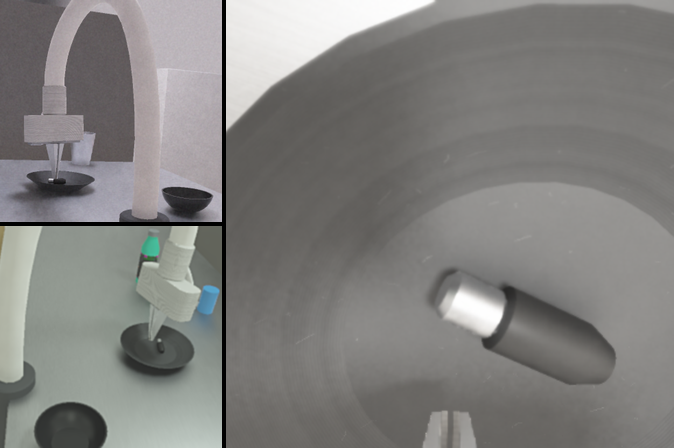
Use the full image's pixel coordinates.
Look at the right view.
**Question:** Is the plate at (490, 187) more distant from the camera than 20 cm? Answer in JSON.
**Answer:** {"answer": false}

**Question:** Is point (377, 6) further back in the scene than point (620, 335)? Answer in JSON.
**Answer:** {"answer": false}

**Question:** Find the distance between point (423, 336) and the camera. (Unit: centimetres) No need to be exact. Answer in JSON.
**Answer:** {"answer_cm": 11}

